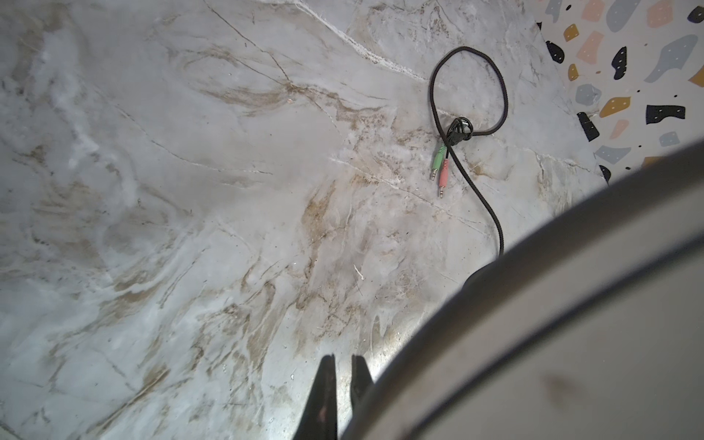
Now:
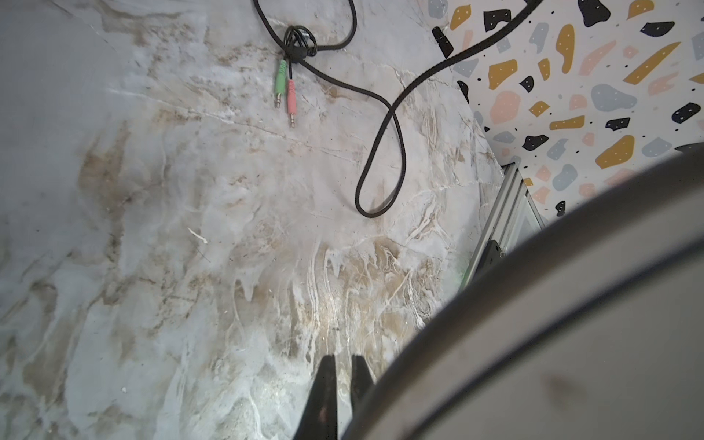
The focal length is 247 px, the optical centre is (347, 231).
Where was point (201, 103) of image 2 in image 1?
[380, 172]
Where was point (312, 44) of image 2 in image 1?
[469, 131]
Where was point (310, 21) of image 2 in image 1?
[468, 111]
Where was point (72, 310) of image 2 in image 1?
[279, 305]
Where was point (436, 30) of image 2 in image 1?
[581, 115]
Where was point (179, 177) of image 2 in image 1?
[356, 225]
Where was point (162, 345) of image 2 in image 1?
[320, 351]
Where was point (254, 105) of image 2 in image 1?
[414, 176]
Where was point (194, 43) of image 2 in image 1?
[384, 128]
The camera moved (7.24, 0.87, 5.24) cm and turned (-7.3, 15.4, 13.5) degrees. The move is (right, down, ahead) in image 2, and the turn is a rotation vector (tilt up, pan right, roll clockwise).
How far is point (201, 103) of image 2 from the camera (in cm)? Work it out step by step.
In image 1: (380, 172)
Lens distortion: small, but non-square pixels can throw off triangulation
Depth by eye ≈ 21.9 cm
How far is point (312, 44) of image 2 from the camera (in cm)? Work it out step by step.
In image 1: (469, 131)
Lens distortion: small, but non-square pixels can throw off triangulation
Depth by eye ≈ 28.8 cm
